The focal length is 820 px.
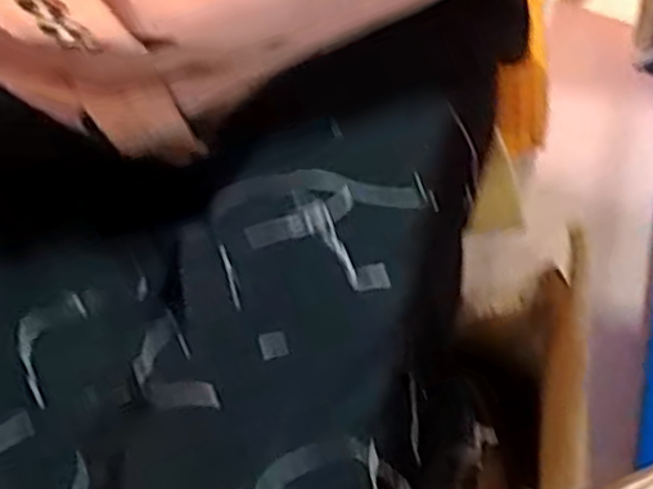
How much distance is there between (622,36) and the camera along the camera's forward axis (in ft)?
2.690

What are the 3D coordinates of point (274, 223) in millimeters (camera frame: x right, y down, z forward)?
(-18, -8, 338)

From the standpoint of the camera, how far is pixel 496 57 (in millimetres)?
460

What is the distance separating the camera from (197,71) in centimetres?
37.8

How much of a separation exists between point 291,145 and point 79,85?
91mm

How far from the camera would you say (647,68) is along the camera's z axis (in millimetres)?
808

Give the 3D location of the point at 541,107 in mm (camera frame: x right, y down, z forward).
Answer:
(144, -92, 532)

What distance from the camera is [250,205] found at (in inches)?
14.20

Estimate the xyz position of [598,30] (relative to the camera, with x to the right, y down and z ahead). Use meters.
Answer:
(0.285, -0.227, 0.827)

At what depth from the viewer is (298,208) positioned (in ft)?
1.109

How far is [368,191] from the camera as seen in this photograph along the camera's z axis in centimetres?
34.5

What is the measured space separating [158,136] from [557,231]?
465 millimetres

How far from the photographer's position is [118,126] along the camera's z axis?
0.402 meters

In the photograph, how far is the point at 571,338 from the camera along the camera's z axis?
418 millimetres
